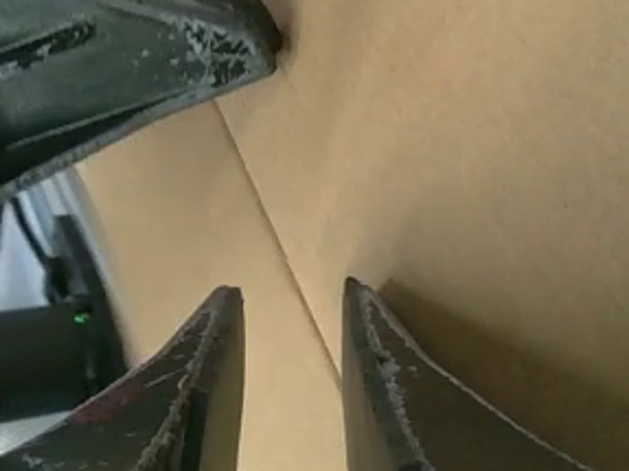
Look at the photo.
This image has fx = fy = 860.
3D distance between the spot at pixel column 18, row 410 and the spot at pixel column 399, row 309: 37.1cm
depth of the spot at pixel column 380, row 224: 15.5cm
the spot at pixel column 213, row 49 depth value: 16.7cm
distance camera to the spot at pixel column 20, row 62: 16.8cm
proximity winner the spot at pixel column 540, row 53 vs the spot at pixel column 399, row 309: The spot at pixel column 540, row 53
